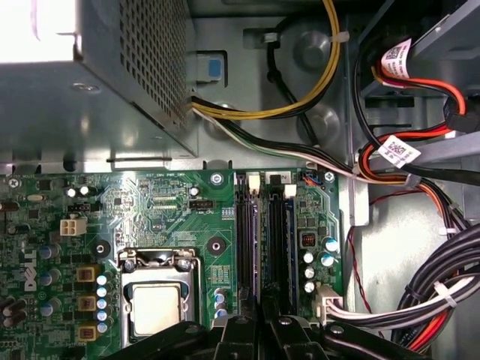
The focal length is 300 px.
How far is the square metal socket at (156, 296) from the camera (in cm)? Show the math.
Actual span: about 4.7 cm
Opposite edges: (121, 298), (196, 294)
Span in the image = sqrt((196 - 121)^2 + (298 - 294)^2) = 75 px
Depth = focal length * actual span / span in the image = 300 * 4.7 / 75 = 18.8 cm
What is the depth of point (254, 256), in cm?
17.4
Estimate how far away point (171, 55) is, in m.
0.129
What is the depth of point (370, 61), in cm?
15.6
